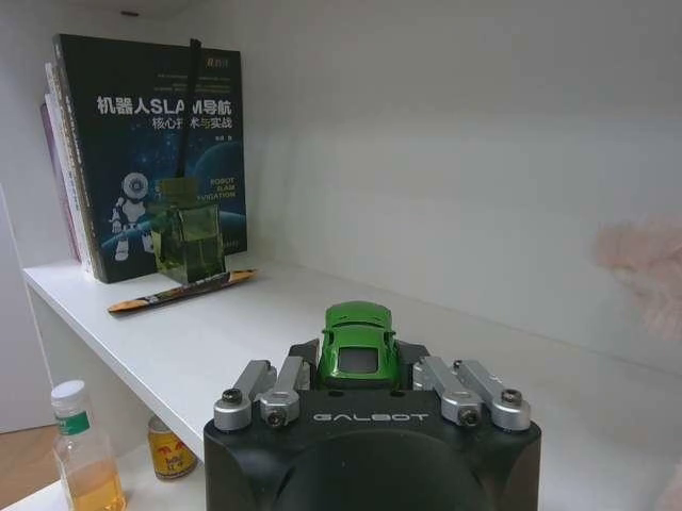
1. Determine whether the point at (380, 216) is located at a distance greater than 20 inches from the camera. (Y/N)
N.
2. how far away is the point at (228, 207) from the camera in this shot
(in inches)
21.9 inches.
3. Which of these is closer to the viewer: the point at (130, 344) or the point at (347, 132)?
The point at (130, 344).
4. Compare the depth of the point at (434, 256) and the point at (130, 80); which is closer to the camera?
The point at (434, 256).
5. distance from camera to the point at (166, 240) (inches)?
18.4 inches.
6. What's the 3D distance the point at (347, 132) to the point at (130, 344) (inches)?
10.8 inches.
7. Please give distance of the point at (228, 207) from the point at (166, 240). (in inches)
4.3 inches.
